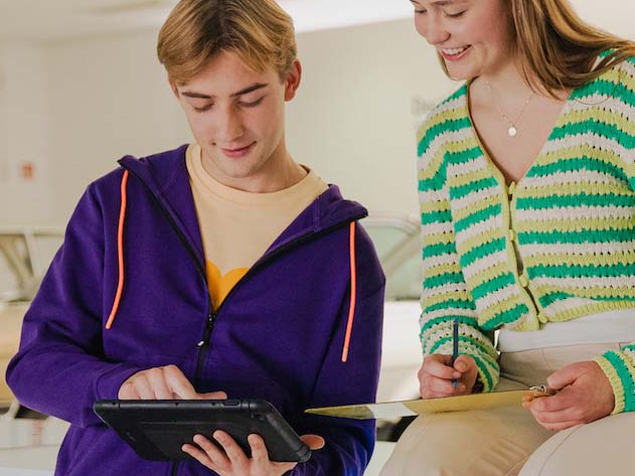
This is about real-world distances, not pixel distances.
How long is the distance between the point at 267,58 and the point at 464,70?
10.6 inches

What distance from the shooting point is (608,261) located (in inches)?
78.2

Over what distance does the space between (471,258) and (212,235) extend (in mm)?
362

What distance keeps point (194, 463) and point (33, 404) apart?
0.24 metres

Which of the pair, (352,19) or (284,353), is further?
(352,19)

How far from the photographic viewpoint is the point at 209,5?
2.14 meters

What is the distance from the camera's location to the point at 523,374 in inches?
82.5

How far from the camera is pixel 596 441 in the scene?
1.85m

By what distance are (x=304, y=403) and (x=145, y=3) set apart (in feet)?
40.1

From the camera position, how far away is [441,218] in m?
2.21

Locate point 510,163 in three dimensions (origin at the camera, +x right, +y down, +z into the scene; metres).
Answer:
(0.26, -0.10, 2.09)

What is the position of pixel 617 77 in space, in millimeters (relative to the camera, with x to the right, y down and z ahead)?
(378, -202, 1988)

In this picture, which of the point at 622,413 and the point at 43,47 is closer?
the point at 622,413

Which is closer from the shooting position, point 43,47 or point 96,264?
point 96,264

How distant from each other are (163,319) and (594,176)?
62cm

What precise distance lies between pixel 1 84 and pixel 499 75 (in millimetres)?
15433

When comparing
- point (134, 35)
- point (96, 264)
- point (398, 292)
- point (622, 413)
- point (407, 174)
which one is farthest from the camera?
point (134, 35)

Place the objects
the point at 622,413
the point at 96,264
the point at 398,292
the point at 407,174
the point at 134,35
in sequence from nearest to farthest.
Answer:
the point at 622,413
the point at 96,264
the point at 398,292
the point at 407,174
the point at 134,35

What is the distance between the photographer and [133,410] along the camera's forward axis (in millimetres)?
1926

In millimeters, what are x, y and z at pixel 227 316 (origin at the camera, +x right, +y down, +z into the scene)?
(-120, 106, 2150)

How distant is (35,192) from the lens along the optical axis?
677 inches

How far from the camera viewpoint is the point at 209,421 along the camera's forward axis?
1915 mm

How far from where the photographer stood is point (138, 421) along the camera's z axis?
1954mm
